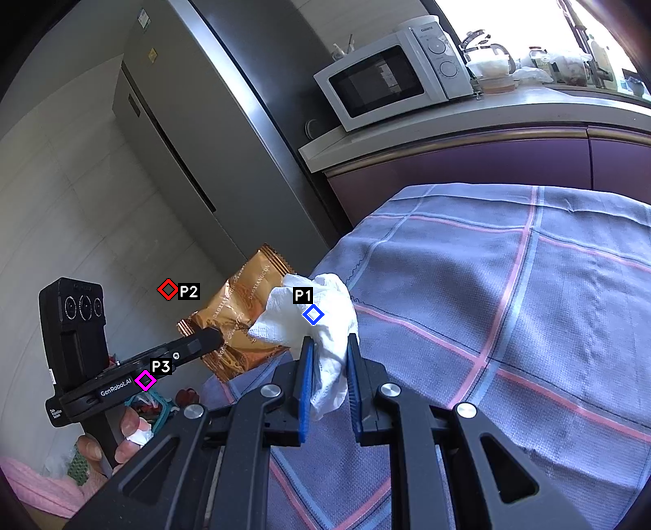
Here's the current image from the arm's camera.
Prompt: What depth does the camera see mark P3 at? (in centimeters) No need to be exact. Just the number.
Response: 12

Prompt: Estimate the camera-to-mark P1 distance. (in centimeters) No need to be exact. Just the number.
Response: 12

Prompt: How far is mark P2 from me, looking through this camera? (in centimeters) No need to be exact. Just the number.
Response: 116

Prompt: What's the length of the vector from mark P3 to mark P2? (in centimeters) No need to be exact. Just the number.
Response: 129

